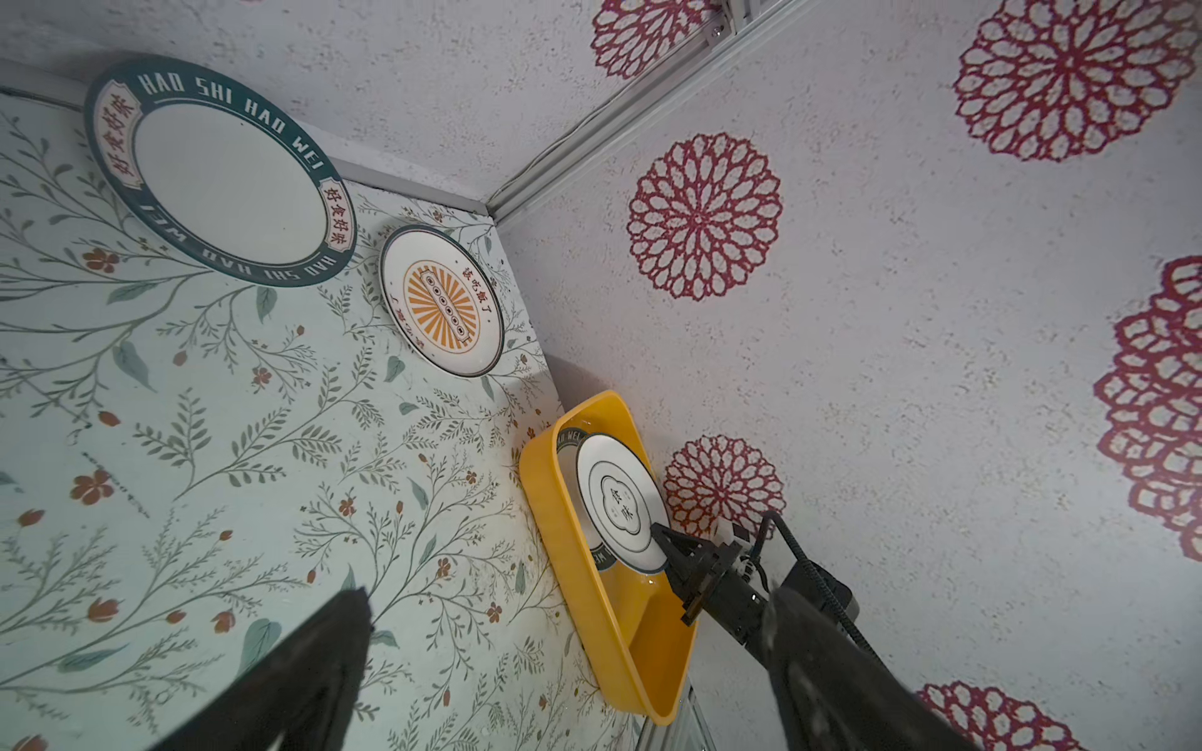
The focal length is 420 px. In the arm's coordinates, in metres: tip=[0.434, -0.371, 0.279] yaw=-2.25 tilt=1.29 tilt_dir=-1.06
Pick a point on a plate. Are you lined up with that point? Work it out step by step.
Plate: at (206, 160)
Going straight down, the gripper lands at: (157, 673)
Error right in the image ≈ -0.117 m, ignoring height (the point only appears right of the landing spot because of the viewpoint)
Error up in the image ≈ 0.314 m
Image right, in the arm's axes = (cos(yaw), sin(yaw)) = (cos(-2.25), sin(-2.25)) = (-0.628, -0.778)
Image up, in the arm's axes = (-sin(yaw), cos(yaw)) = (0.778, -0.628)
Move = error right × image right + error up × image up = -0.117 × (-0.628, -0.778) + 0.314 × (0.778, -0.628) = (0.318, -0.106) m
New position = tip + move = (0.434, -0.371) + (0.318, -0.106) = (0.752, -0.477) m
Length of the move = √(0.318² + (-0.106)²) = 0.335 m
Lined up (within 0.02 m)? 0.335 ≥ 0.02, so no
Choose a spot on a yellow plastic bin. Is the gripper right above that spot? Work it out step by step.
Yellow plastic bin: at (611, 624)
Going straight down, the gripper lands at: (157, 673)
Error right in the image ≈ 0.362 m
Error up in the image ≈ 0.052 m
Image right, in the arm's axes = (cos(yaw), sin(yaw)) = (cos(-2.25), sin(-2.25)) = (-0.628, -0.778)
Image up, in the arm's axes = (-sin(yaw), cos(yaw)) = (0.778, -0.628)
Move = error right × image right + error up × image up = 0.362 × (-0.628, -0.778) + 0.052 × (0.778, -0.628) = (-0.187, -0.314) m
New position = tip + move = (0.434, -0.371) + (-0.187, -0.314) = (0.247, -0.685) m
Length of the move = √((-0.187)² + (-0.314)²) = 0.365 m
Lined up (within 0.02 m)? 0.365 ≥ 0.02, so no
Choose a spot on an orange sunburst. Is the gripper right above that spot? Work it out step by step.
Orange sunburst: at (440, 303)
Going straight down, the gripper lands at: (157, 673)
Error right in the image ≈ 0.109 m
Error up in the image ≈ 0.345 m
Image right, in the arm's axes = (cos(yaw), sin(yaw)) = (cos(-2.25), sin(-2.25)) = (-0.628, -0.778)
Image up, in the arm's axes = (-sin(yaw), cos(yaw)) = (0.778, -0.628)
Move = error right × image right + error up × image up = 0.109 × (-0.628, -0.778) + 0.345 × (0.778, -0.628) = (0.200, -0.301) m
New position = tip + move = (0.434, -0.371) + (0.200, -0.301) = (0.634, -0.672) m
Length of the move = √(0.200² + (-0.301)²) = 0.361 m
Lined up (within 0.02 m)? 0.361 ≥ 0.02, so no
